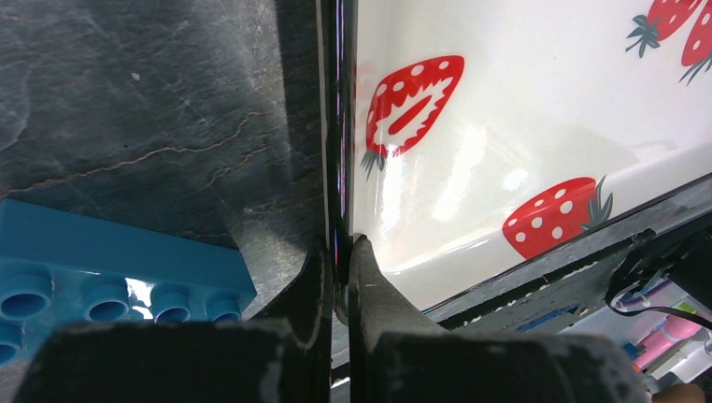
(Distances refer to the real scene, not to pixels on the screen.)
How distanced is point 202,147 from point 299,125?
0.027 metres

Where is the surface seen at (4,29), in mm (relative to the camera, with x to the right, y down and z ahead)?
(-63, -31, 70)

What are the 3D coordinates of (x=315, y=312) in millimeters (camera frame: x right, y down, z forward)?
(-8, 23, 82)

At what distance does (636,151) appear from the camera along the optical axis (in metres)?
0.222

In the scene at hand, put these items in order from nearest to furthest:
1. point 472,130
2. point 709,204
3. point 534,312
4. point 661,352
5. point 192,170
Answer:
point 192,170 → point 472,130 → point 534,312 → point 709,204 → point 661,352

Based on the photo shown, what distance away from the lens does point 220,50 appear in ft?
0.294

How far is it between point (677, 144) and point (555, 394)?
0.907 ft

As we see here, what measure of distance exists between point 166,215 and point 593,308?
0.446 metres

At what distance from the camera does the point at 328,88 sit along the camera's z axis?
0.107m

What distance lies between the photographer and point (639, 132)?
0.209m

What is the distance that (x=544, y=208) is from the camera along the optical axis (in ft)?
0.695

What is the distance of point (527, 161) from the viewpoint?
0.579 feet

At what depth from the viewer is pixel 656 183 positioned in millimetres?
266

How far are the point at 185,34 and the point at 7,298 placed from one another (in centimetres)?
6.6

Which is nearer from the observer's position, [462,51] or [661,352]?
[462,51]

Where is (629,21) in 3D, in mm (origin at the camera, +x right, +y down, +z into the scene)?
(99, -66, 147)

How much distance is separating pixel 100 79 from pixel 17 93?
15mm

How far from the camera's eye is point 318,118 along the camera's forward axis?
11.4 cm

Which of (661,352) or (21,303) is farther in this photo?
(661,352)

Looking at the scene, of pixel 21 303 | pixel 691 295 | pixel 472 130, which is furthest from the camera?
pixel 691 295

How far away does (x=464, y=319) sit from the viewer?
27.5 centimetres

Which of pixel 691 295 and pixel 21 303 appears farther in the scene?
pixel 691 295

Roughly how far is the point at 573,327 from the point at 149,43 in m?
0.476
